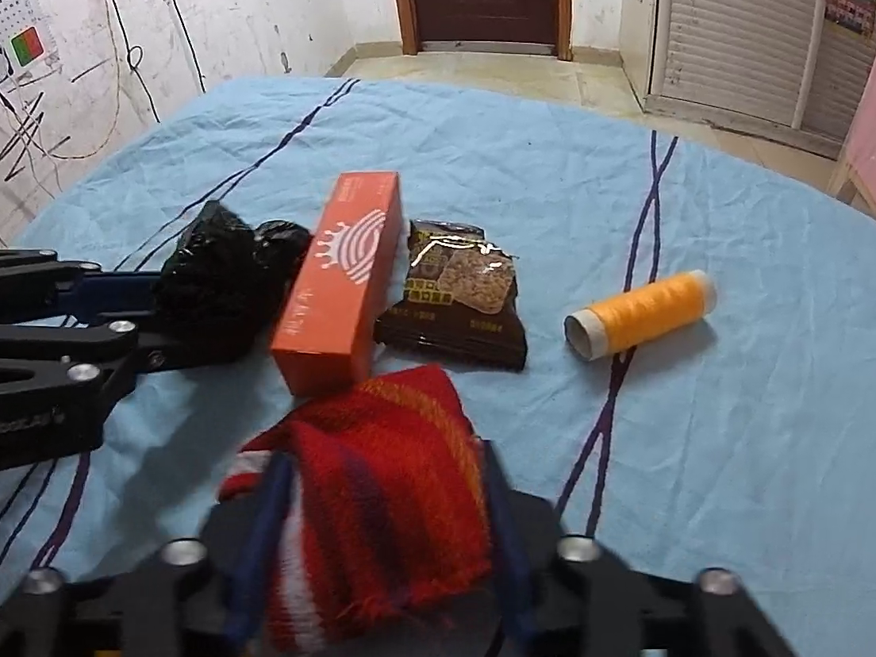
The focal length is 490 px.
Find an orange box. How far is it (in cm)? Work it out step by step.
Pixel: (344, 282)
Edges: (299, 272), (388, 295)
Apparent span = sqrt((388 - 299)**2 + (295 - 272)**2) = 92 px
True span ~ 3.0 cm
Distance = focal length * true span / apparent span = 490 * 3.0 / 92 = 16.0 cm
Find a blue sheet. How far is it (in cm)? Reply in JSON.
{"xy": [773, 433], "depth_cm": 11.6}
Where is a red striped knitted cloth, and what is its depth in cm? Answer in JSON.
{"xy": [392, 505], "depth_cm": 9.6}
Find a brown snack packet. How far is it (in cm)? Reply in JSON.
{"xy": [459, 298], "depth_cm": 14.8}
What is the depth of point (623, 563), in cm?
7.1
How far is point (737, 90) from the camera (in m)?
1.43
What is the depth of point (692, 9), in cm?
125.3
